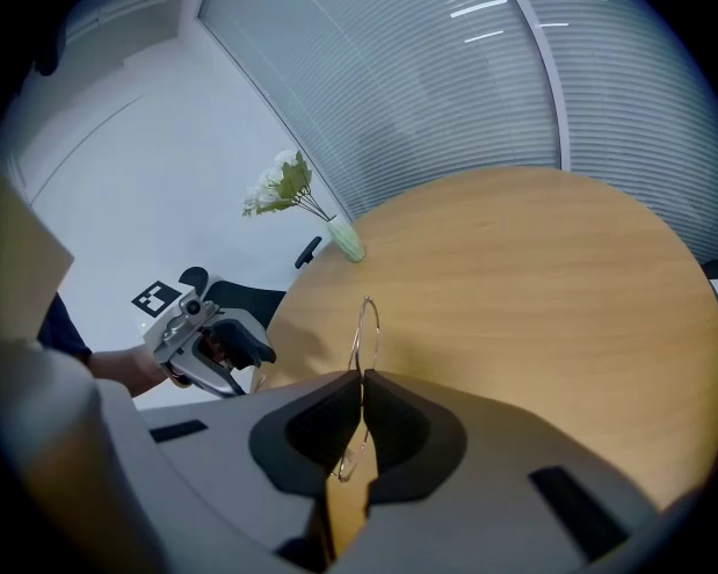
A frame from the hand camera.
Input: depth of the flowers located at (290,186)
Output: 275 mm or so.
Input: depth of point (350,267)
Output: 449 mm or so.
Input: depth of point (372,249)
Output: 447 mm or so.
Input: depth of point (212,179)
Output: 681 mm or so.
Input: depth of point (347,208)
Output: 1056 mm or so.
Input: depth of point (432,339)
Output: 219 mm or so.
